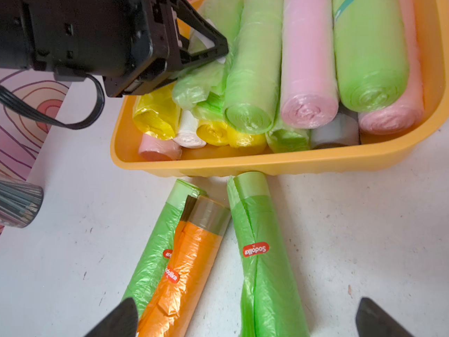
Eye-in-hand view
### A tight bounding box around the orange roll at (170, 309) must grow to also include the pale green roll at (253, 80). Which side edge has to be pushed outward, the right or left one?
Right

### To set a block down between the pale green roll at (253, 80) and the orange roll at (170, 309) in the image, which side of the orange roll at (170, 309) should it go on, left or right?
Right

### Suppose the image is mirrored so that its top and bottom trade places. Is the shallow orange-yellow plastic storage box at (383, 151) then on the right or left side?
Right

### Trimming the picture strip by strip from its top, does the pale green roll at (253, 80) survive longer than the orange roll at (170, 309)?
No

